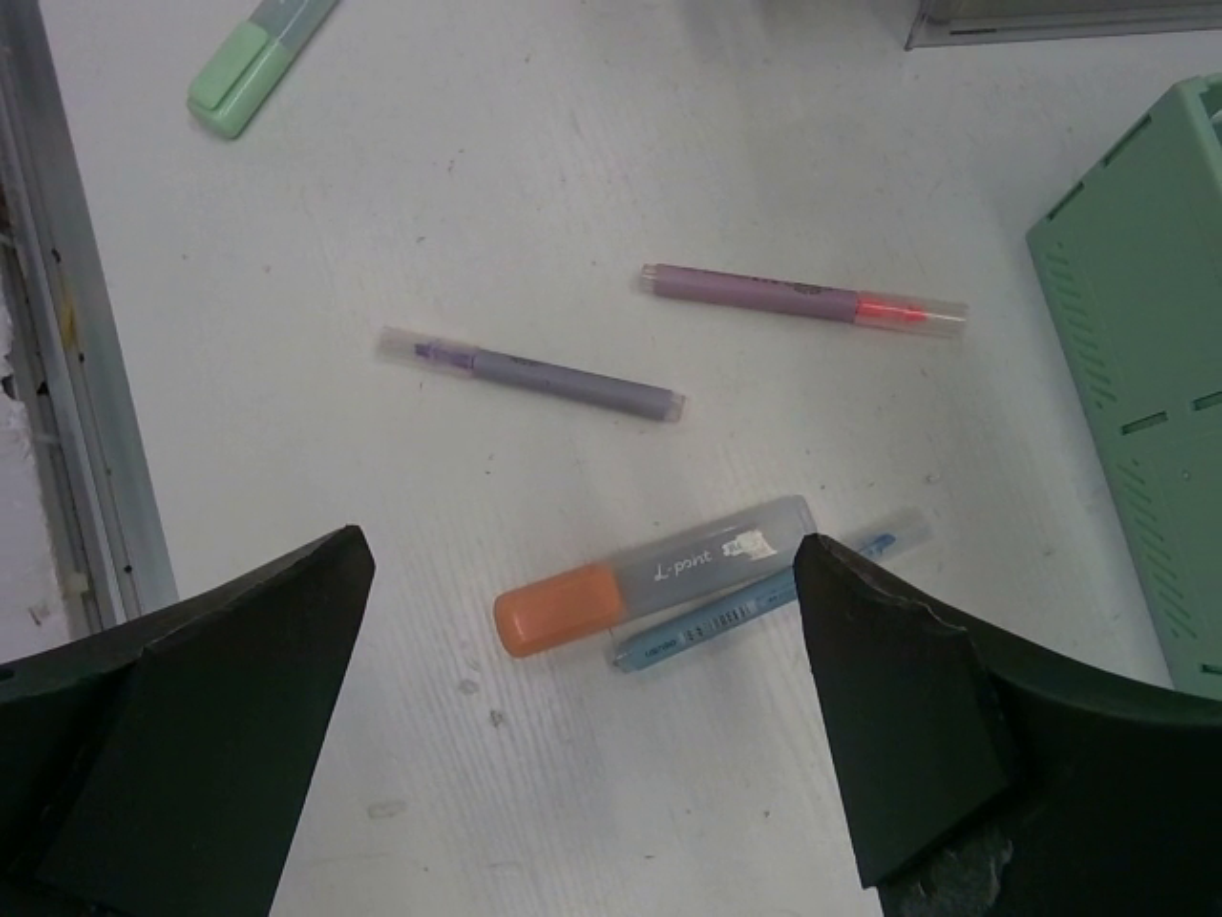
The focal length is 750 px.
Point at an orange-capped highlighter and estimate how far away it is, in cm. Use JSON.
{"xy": [736, 549], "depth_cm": 26.4}
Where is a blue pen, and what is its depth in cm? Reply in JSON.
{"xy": [902, 530], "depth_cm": 27.0}
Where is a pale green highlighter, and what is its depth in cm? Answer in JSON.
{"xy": [260, 48], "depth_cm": 30.8}
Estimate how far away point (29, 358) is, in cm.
31.6
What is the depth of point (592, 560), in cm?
27.7
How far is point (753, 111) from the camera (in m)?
0.300
